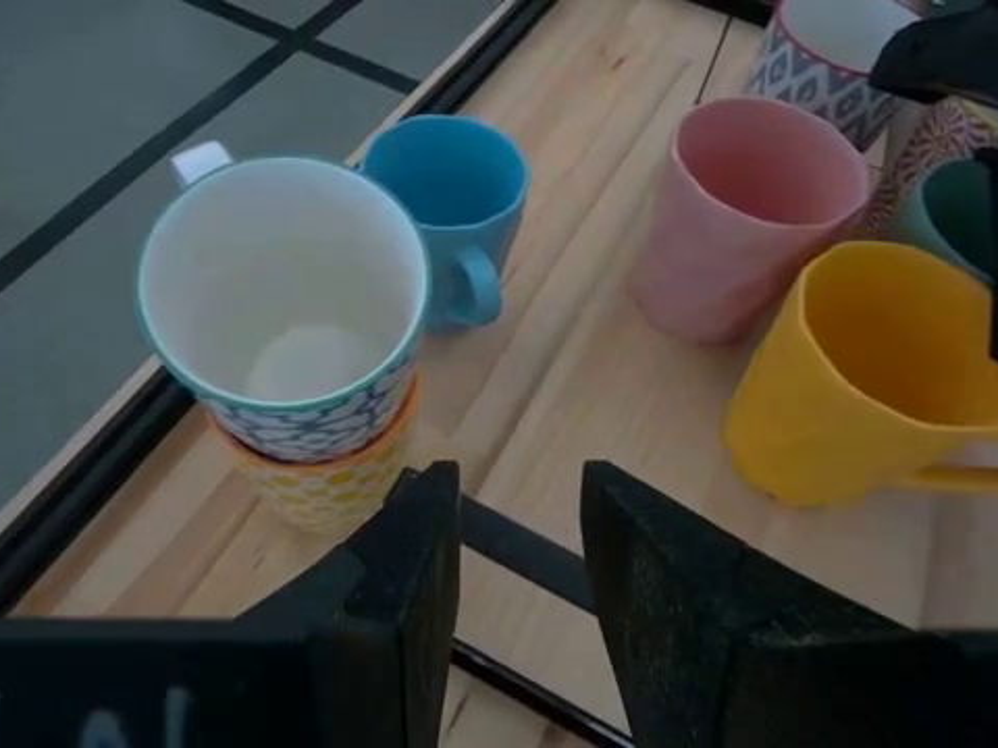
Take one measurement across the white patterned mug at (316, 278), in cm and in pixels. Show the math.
True span ~ 8.3 cm
Edges: (195, 395), (396, 202)
Span in the image = sqrt((396 - 195)**2 + (395 - 202)**2) = 279 px
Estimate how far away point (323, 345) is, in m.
0.258
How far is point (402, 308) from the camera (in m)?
0.224
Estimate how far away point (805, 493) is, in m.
0.306
